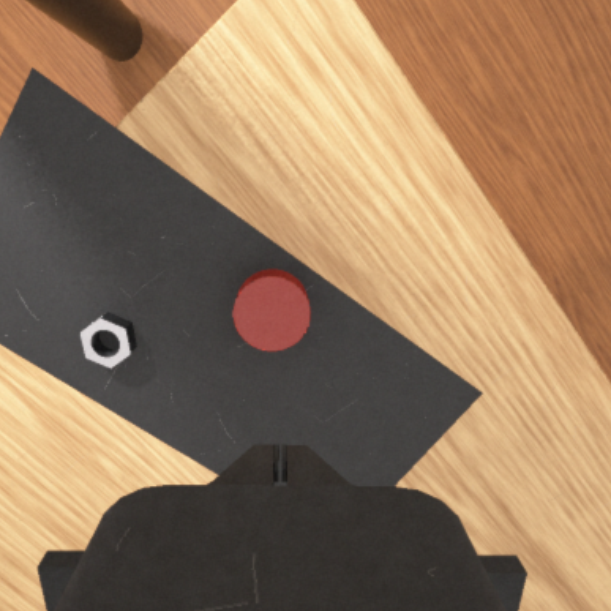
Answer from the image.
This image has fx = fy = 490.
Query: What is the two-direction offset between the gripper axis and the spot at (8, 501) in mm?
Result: Left 271 millimetres and down 229 millimetres
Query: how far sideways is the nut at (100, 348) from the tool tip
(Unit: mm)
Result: Left 156 millimetres
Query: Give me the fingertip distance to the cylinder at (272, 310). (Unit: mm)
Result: 237 millimetres
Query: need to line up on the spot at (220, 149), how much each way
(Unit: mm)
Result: Left 47 millimetres and up 97 millimetres
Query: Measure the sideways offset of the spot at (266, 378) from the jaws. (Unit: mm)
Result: Left 13 millimetres
